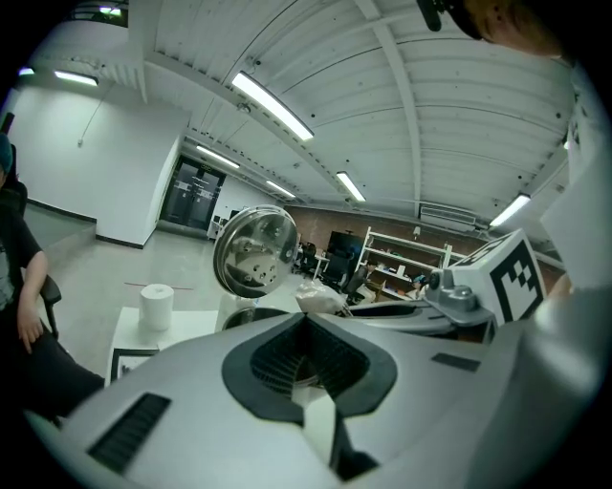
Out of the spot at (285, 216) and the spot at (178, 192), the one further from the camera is the spot at (178, 192).
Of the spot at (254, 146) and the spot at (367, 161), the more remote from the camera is the spot at (254, 146).
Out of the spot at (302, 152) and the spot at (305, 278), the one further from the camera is the spot at (305, 278).
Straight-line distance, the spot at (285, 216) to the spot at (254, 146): 384 centimetres.
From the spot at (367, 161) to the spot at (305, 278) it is 349 centimetres.
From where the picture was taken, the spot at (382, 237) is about 352 centimetres away.
